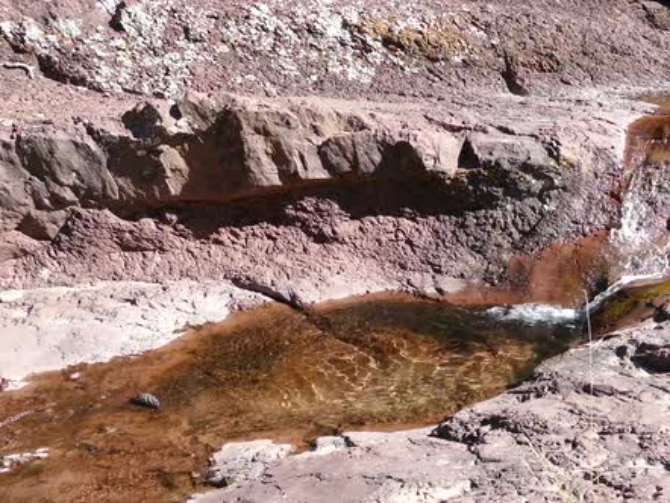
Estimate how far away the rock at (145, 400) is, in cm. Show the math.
Edges: (130, 398), (160, 405)
Actual size: about 21.2 cm
Apparent size = sqrt((160 - 130)^2 + (405 - 398)^2) = 31 px
Focal length: about 910 px
Distance from the camera = focal length * actual size / apparent size = 910 * 21.2 / 31 = 622.3 cm
